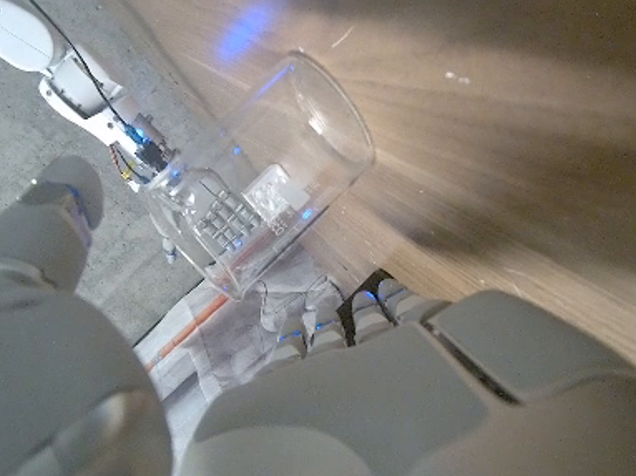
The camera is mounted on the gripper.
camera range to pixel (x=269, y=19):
0.184 metres
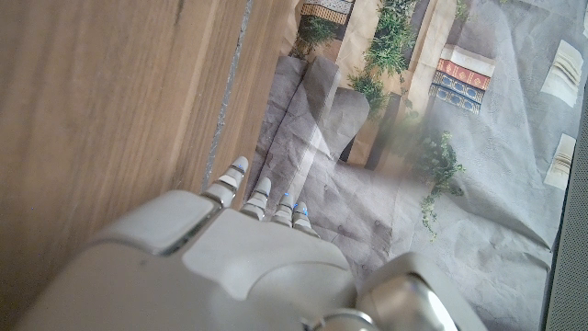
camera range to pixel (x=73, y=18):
0.086 metres
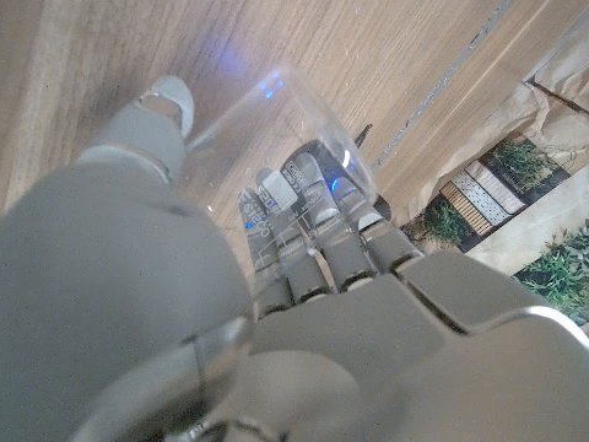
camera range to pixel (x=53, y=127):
0.157 metres
